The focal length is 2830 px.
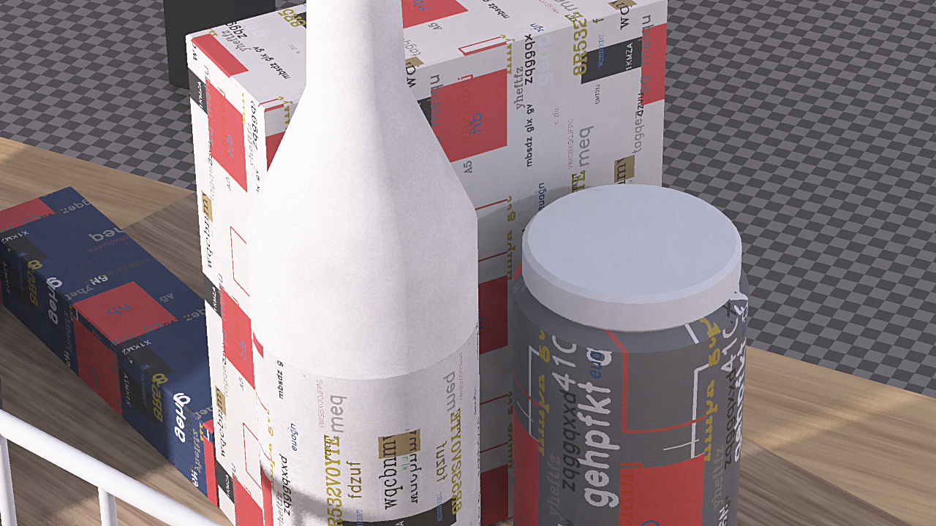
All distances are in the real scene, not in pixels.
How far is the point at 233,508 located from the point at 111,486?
0.182m

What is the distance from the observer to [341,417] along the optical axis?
0.925 metres

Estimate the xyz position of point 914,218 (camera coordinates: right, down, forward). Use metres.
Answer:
(0.414, -0.042, 2.624)

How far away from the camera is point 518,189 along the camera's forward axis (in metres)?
1.017

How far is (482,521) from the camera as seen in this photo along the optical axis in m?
1.089

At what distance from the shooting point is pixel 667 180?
2684 millimetres

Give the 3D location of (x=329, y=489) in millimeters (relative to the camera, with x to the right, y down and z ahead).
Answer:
(-46, 75, 942)

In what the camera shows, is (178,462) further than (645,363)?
Yes

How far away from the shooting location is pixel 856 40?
114.72 inches

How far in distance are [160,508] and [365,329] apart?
0.086 meters

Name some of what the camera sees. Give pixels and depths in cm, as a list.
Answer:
- box (115,324): 114.6 cm

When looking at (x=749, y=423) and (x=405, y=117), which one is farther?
(x=749, y=423)

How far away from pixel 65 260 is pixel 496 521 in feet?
0.742

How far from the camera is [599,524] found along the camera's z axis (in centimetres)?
100.3

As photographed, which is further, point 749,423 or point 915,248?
point 915,248

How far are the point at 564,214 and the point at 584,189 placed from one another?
0.018 m

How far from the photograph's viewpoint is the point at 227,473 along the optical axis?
42.61 inches

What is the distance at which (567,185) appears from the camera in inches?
40.46
